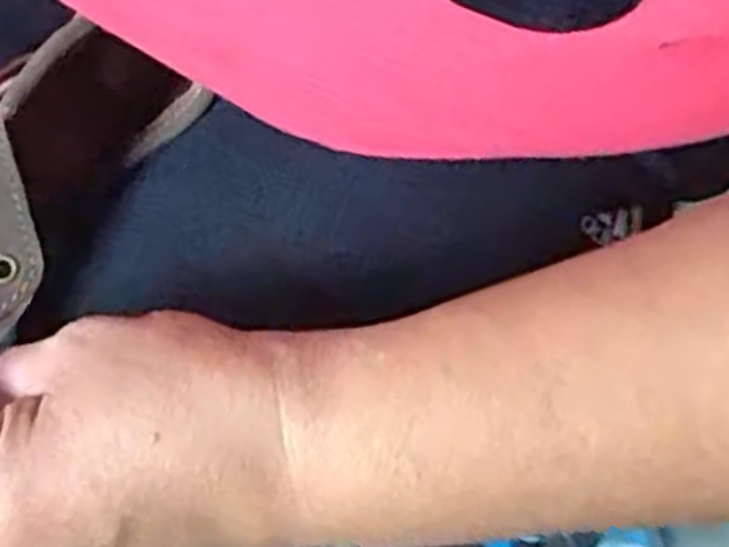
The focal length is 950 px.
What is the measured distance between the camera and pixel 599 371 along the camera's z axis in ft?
0.725

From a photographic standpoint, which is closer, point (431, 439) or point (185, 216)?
point (431, 439)

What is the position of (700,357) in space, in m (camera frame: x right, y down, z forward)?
(0.068, 0.016, 0.216)

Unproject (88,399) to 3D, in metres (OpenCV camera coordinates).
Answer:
(-0.066, 0.031, 0.225)

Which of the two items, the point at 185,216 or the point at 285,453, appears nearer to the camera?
the point at 285,453

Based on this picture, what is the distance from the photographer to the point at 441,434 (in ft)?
0.723

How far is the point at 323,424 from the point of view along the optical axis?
22.4 cm

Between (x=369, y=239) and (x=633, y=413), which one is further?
(x=369, y=239)

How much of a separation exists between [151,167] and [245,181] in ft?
0.112

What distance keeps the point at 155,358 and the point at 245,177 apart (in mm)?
81

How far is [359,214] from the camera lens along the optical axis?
0.283m

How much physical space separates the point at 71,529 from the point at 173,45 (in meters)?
0.136

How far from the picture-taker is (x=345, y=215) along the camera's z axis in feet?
0.929

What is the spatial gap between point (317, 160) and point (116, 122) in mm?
76

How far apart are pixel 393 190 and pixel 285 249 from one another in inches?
1.43

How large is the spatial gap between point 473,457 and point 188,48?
5.30 inches

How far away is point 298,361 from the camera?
232 millimetres

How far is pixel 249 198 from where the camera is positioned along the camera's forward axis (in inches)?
11.41

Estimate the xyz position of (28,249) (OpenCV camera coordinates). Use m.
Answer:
(-0.099, -0.006, 0.268)

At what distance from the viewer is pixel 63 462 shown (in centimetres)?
21.8

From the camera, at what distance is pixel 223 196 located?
0.953 ft
